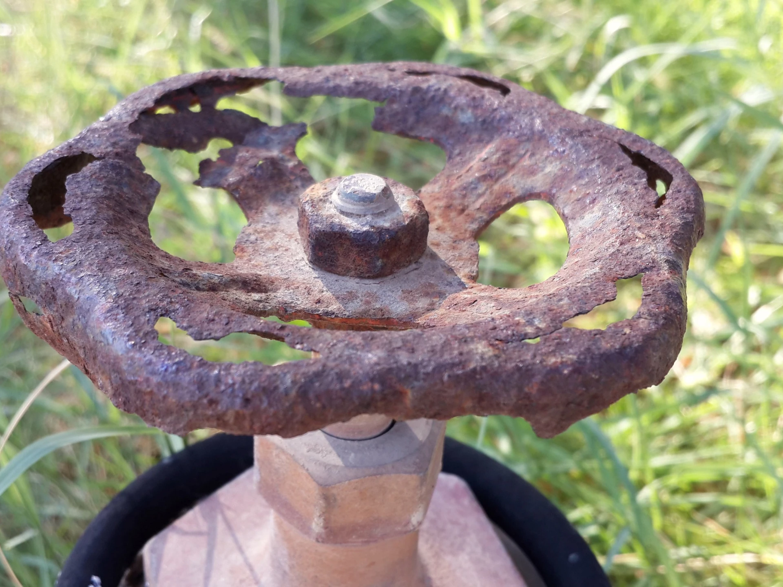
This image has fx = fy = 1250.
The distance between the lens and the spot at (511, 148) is 15.6 cm.
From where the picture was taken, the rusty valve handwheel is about 13.8 cm away.
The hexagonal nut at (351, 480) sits 14.7 cm from the camera.
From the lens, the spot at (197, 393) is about 11.4 cm away.
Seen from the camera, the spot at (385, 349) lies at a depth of 11.5 cm.
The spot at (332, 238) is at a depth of 14.0 cm.
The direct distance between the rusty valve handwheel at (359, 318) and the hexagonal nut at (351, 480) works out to 2.1 cm.
